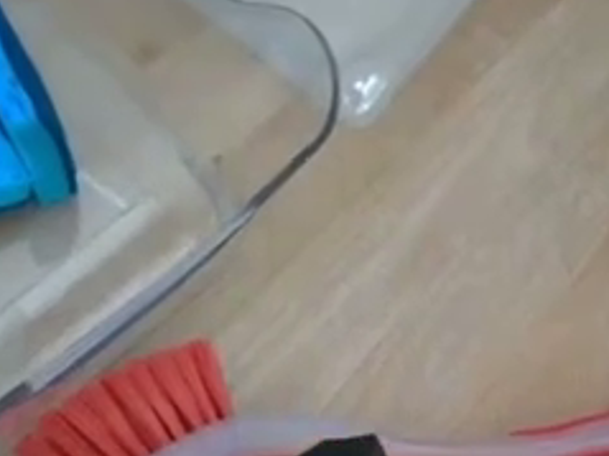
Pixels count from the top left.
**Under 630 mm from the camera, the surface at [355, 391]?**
Yes

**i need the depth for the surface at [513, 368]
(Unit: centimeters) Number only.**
33.3

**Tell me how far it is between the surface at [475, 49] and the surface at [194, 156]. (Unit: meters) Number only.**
0.144

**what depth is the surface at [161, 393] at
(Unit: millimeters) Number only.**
280

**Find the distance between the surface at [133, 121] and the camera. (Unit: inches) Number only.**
13.4

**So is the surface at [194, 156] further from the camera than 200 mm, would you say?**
Yes

